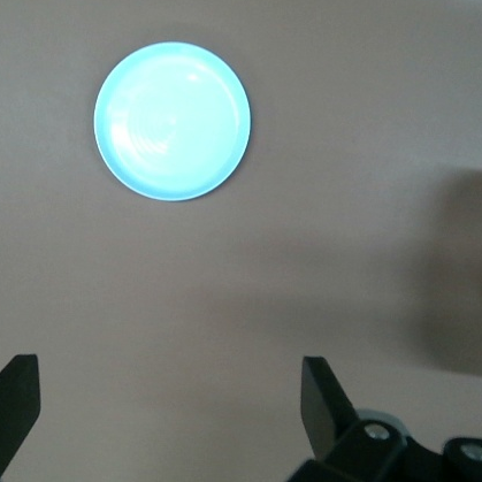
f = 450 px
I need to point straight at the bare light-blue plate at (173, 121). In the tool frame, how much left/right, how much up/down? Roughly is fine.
Left by 2 cm and up by 14 cm
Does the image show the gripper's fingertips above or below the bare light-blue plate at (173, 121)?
Below
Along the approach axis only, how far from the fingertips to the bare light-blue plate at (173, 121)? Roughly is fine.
About 39 cm
